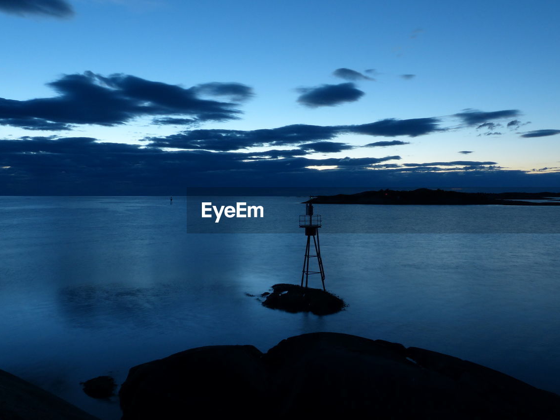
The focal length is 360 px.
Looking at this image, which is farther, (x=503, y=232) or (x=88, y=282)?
(x=503, y=232)

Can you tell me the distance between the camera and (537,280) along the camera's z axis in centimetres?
3643

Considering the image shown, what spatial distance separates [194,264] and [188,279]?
768 cm

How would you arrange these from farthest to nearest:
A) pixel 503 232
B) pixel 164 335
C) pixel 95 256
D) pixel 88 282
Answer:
pixel 503 232 > pixel 95 256 > pixel 88 282 > pixel 164 335

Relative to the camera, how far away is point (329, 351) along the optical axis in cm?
1318

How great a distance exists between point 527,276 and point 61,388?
42.5m

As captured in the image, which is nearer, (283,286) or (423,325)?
(423,325)

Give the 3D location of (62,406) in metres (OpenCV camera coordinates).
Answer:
(-7.76, 7.04, 12.73)

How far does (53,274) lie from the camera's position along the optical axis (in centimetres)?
3772

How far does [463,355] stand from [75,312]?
82.7 feet

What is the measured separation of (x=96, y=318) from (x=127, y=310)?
2269 millimetres

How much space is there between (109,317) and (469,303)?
27.1m

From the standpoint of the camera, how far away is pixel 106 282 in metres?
34.6

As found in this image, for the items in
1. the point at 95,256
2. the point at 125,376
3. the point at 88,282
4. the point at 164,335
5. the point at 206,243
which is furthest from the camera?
the point at 206,243

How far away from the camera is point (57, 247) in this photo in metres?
55.9

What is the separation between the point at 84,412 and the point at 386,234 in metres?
71.9

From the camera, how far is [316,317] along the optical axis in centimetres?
2391

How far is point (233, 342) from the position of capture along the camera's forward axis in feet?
67.0

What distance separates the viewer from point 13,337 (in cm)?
2093

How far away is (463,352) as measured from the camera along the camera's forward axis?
1907 cm

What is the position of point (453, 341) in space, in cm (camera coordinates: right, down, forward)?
(1008, 762, 2064)

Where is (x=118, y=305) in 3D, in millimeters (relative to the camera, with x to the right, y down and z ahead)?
(-12252, 7280, 27061)

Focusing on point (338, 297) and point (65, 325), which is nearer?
point (65, 325)
